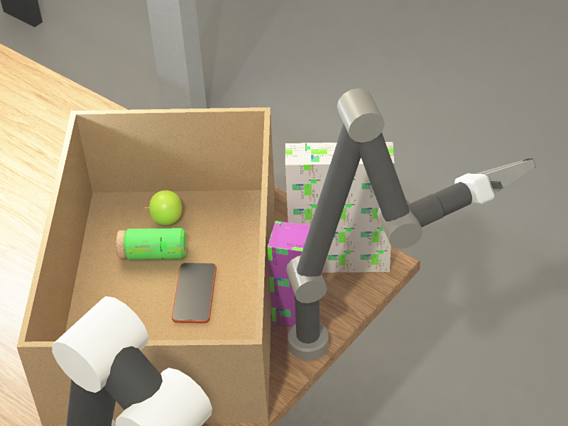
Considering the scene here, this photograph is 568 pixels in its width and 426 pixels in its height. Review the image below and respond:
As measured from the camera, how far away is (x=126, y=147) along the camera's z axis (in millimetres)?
2299

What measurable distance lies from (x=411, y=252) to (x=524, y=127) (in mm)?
644

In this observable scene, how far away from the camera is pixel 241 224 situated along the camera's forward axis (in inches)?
90.92

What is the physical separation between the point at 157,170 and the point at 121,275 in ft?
0.83

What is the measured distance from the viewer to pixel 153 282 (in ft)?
7.23

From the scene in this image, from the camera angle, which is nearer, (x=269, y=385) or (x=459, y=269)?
(x=269, y=385)

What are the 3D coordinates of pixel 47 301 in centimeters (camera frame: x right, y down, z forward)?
(-42.0, 15.7, 198.5)

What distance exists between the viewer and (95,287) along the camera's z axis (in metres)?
2.20

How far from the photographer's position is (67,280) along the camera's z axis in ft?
7.03

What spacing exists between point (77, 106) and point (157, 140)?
1.328 feet

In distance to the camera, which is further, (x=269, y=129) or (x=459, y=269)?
(x=459, y=269)

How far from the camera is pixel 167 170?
2.34 meters

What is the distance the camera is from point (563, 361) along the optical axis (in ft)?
9.20

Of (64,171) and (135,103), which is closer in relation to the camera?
(64,171)

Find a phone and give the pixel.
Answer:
(194, 292)

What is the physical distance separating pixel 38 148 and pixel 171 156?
14.56 inches

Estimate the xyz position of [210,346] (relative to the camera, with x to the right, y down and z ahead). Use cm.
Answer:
(-11.9, 21.6, 181.3)

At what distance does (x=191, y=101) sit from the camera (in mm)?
3392
